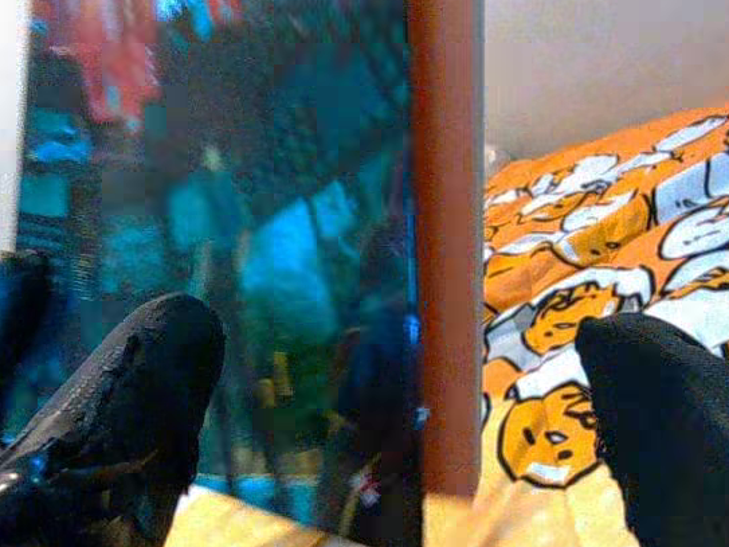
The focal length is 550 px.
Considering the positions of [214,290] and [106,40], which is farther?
[106,40]

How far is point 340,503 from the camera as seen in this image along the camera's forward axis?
0.382 feet

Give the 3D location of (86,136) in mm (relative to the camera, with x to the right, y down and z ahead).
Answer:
(-81, -40, 157)

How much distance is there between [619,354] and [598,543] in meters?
0.308

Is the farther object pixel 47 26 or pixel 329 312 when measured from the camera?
pixel 47 26

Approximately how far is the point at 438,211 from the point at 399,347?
0.093ft

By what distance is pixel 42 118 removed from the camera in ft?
0.558

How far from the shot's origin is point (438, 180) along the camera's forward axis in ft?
0.355

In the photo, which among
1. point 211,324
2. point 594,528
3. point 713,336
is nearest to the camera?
point 211,324

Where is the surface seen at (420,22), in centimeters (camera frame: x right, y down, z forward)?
(1.1, -4.8, 10.5)

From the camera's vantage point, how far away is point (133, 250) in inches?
5.61

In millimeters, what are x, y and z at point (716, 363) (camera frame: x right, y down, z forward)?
(48, 12, 74)

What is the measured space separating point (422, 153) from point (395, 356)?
1.61 inches

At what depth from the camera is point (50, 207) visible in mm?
165

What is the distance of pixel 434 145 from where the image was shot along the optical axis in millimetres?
108

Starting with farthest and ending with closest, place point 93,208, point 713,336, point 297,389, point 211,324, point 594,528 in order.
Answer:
point 713,336
point 594,528
point 93,208
point 297,389
point 211,324

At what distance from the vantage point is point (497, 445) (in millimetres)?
469

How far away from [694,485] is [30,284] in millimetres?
167

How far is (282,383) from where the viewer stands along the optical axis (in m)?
0.120

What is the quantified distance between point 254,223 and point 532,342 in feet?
1.772

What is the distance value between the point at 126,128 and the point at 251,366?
2.98 inches

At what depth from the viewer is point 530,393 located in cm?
50.7

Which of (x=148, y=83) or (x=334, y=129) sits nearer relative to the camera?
(x=334, y=129)
